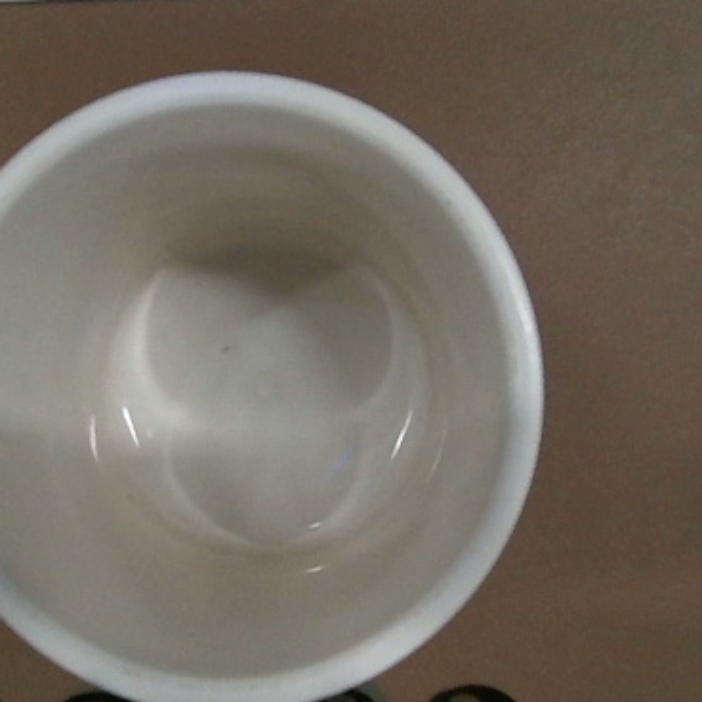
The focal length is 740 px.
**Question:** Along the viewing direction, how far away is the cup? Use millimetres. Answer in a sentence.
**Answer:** From the lens, the cup is about 188 mm away.

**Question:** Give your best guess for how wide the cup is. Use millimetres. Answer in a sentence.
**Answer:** The width across the cup works out to 104 mm.

